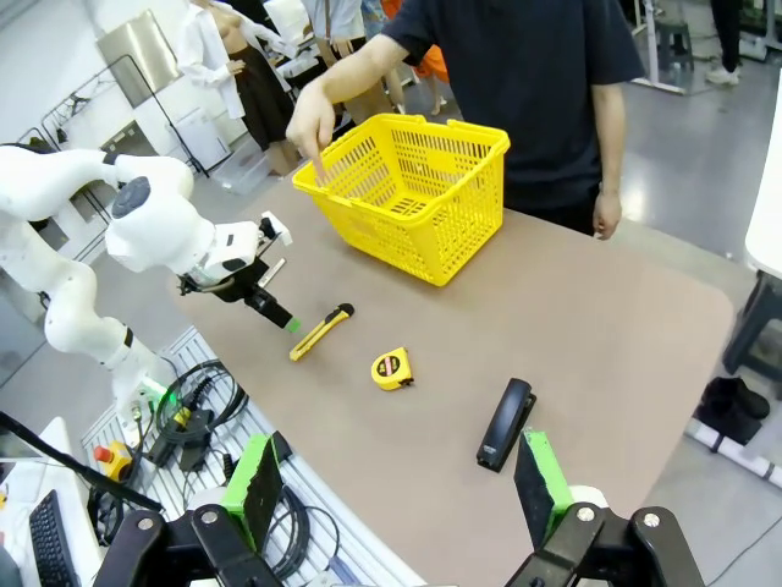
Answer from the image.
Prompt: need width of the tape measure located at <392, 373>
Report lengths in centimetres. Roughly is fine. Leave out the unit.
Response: 6

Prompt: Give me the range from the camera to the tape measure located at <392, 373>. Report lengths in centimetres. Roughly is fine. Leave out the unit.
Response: 65

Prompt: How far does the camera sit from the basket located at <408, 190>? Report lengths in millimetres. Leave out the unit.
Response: 970

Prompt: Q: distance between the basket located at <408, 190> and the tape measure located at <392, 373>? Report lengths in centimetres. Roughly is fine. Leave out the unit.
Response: 48

